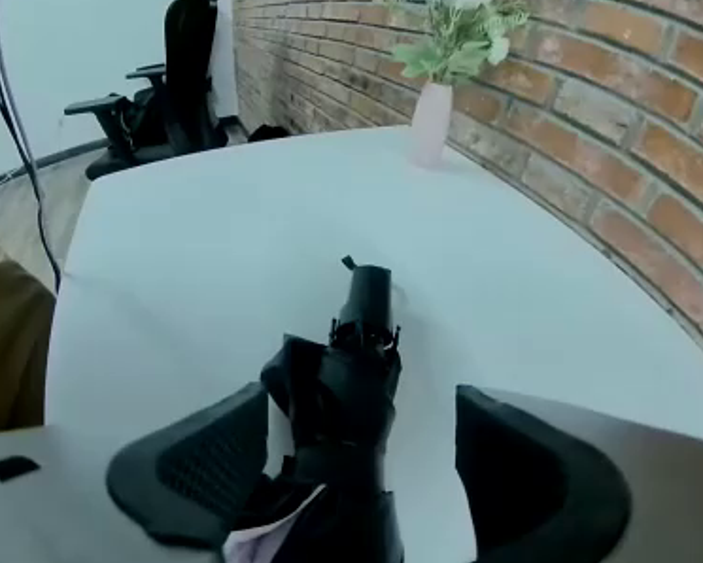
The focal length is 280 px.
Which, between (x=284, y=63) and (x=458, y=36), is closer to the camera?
(x=458, y=36)

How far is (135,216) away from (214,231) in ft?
0.369

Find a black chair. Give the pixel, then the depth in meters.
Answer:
[188, 44], 0.669 meters

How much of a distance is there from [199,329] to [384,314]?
0.148 m

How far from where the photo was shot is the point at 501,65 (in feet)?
1.096

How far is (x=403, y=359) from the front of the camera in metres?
0.218

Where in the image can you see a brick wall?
(692,44)

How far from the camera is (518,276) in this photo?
28.6cm

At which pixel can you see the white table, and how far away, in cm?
[201,254], 26.3 cm

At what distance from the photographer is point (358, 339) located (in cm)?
16.6

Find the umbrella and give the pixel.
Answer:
(342, 516)

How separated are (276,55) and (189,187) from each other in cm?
114.4

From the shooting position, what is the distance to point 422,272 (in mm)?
277

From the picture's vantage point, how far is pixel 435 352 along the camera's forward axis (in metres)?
0.225

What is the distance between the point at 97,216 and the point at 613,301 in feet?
2.089

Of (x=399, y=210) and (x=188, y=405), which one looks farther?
(x=399, y=210)

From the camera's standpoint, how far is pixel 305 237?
0.964ft

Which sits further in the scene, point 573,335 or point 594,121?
point 594,121

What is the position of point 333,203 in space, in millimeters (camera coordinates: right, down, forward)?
(-22, -95, 336)

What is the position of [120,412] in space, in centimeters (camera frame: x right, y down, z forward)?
(-16.1, 9.7, 16.3)

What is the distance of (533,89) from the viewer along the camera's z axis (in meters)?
0.314
